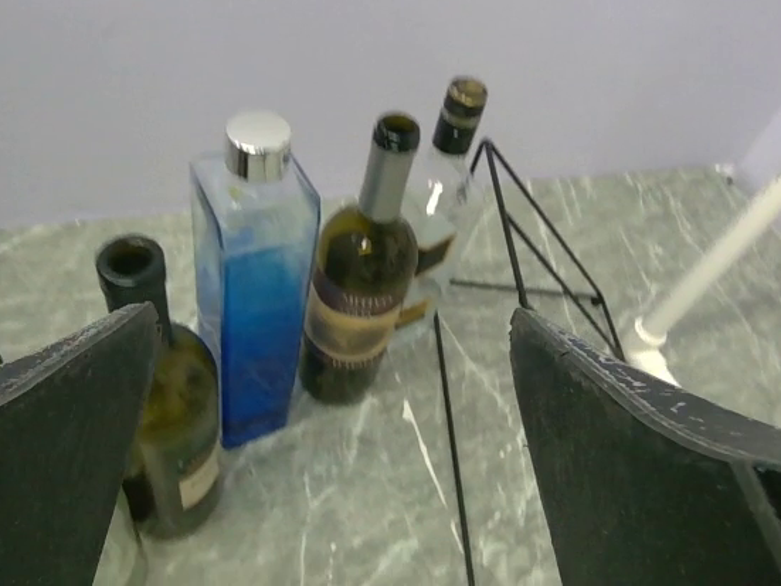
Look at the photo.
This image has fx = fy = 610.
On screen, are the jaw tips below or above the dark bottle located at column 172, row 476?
above

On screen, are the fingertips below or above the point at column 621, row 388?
above

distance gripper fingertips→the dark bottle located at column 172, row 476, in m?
0.271

